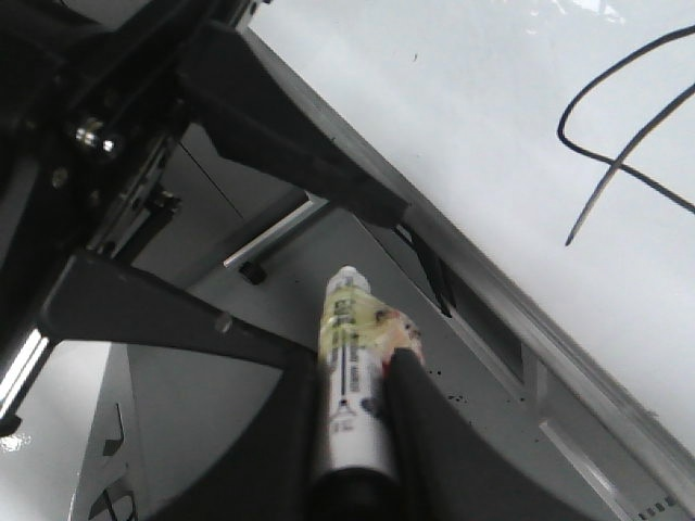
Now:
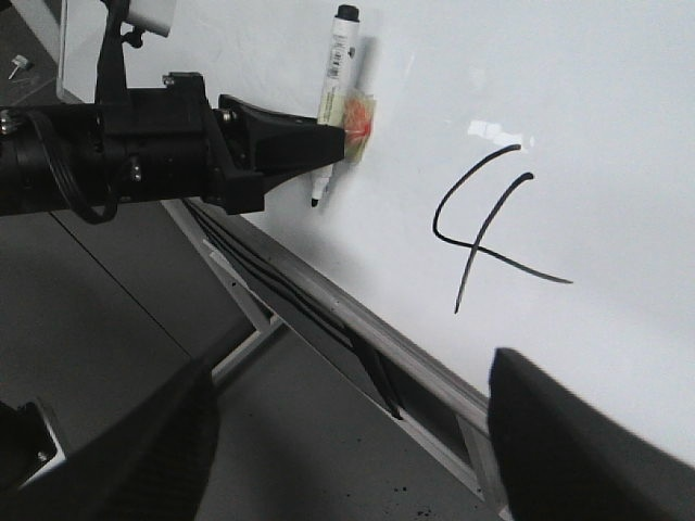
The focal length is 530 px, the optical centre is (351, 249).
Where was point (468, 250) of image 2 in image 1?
[605, 166]
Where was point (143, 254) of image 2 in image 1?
hidden
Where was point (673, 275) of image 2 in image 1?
out of view
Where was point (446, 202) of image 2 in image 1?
[583, 98]
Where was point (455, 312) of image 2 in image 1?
[567, 243]
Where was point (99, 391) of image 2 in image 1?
[154, 239]
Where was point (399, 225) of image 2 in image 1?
[508, 119]
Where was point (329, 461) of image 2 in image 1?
hidden
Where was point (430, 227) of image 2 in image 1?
[554, 128]
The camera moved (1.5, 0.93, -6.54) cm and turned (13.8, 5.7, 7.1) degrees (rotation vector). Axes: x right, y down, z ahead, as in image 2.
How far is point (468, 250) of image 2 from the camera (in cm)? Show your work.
In image 1: (605, 166)
Lens distortion: small
With the camera's turn undone = (605, 166) rotated by (-13.8, -5.7, -7.1) degrees = (536, 269)
Parallax in x = 536 - 468 = 68 px
Pixels from centre = 536 - 351 = 185 px
Depth = (focal length * move right - pixels from centre * move ahead) / parallax = (530 * 1.5 - 185 * (-6.54)) / 68 = (795 - (-1209.9)) / 68 = 2004.9 / 68 = 29.5 cm
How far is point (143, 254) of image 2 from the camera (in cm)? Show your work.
In image 1: hidden, so can't triangulate
Depth ≈ 116.7 cm
